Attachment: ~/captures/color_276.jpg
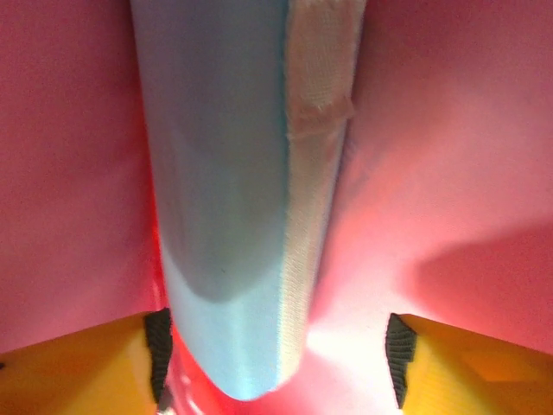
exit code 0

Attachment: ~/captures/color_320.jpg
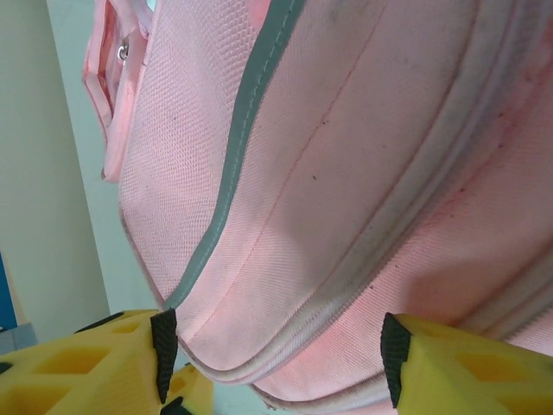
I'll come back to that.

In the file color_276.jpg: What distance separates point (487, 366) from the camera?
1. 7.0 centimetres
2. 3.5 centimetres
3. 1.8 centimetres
1. 7.0 centimetres
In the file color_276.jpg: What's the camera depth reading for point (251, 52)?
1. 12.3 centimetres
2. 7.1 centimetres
2. 7.1 centimetres
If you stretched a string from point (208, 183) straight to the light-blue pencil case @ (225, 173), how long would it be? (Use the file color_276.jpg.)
0.6 centimetres.
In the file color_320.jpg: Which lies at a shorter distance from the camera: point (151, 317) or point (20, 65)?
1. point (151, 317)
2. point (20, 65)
1. point (151, 317)
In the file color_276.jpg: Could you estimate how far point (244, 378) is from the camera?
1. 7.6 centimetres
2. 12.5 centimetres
2. 12.5 centimetres
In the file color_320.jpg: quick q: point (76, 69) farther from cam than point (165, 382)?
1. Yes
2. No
1. Yes
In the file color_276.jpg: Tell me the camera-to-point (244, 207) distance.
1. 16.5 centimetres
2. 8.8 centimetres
2. 8.8 centimetres
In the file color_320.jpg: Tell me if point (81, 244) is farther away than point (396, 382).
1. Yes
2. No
1. Yes
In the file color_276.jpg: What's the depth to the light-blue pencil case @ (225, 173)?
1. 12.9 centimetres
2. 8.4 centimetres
2. 8.4 centimetres
